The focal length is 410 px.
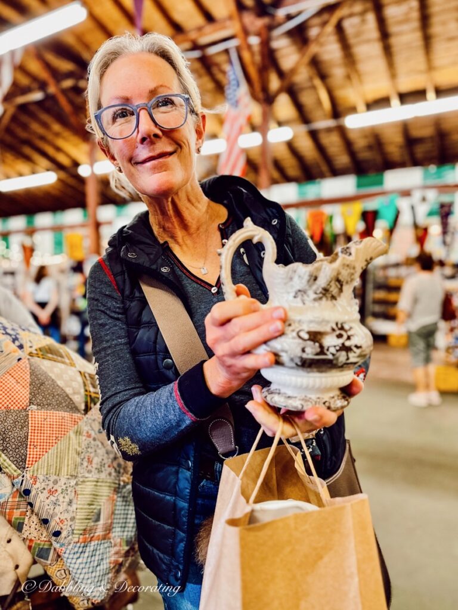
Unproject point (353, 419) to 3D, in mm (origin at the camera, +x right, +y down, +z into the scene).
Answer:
(1361, 1251, 4504)

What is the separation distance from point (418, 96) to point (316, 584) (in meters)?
9.45

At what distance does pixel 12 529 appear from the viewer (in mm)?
1017

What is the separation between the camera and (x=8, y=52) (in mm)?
5098

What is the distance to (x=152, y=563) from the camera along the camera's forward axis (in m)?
0.96

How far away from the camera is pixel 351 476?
38.9 inches

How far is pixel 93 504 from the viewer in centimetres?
111

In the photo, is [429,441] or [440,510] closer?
[440,510]

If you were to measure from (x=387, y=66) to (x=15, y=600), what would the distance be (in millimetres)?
8602

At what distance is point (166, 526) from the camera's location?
0.91 meters

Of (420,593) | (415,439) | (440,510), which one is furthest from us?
(415,439)

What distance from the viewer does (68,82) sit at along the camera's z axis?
781 centimetres

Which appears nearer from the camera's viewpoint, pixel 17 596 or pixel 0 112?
pixel 17 596

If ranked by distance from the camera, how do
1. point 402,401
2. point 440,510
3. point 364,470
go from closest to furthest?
point 440,510 < point 364,470 < point 402,401

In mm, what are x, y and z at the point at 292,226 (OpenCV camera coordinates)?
(169, -211, 1102)

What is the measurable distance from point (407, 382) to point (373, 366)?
1227 mm

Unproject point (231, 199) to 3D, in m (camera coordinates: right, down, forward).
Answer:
(0.01, -0.29, 1.12)

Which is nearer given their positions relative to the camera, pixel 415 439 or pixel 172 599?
pixel 172 599

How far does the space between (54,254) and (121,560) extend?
573 inches

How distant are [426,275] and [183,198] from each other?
15.4ft

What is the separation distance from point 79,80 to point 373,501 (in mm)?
8319

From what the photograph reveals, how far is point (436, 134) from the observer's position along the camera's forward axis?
8984mm

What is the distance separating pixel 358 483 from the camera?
1.01 meters
